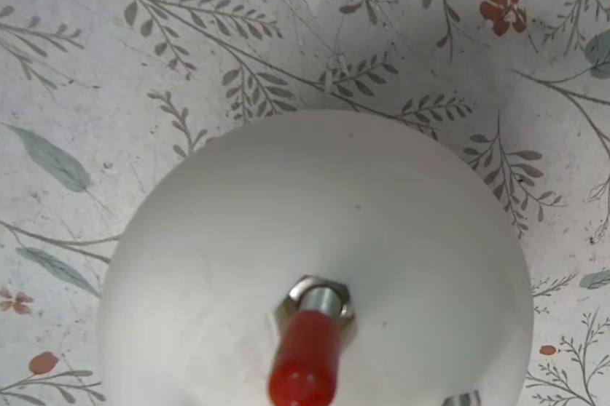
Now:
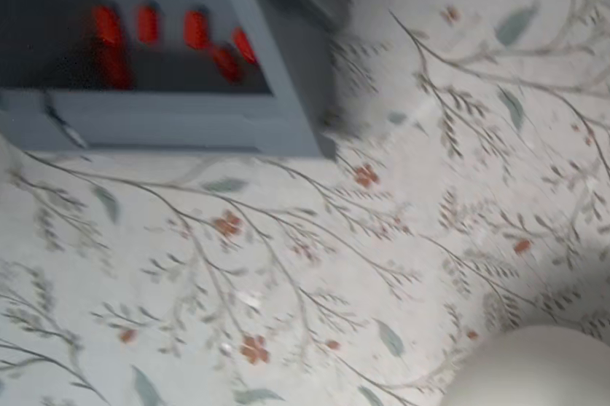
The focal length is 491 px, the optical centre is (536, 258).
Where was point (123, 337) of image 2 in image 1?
out of view
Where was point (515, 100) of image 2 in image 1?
out of view
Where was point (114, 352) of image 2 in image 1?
out of view
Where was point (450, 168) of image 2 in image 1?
out of view
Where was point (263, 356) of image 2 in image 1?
out of view
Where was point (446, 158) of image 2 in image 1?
out of view
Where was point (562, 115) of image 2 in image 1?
out of view
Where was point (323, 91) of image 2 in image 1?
out of view
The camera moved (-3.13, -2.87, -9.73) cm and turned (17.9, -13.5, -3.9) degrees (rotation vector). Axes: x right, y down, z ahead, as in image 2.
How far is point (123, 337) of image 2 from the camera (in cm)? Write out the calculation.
In image 1: out of view, so can't triangulate
Estimated depth ≈ 30.1 cm
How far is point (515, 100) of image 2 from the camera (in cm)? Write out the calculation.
In image 1: out of view, so can't triangulate
Estimated depth ≈ 29.3 cm
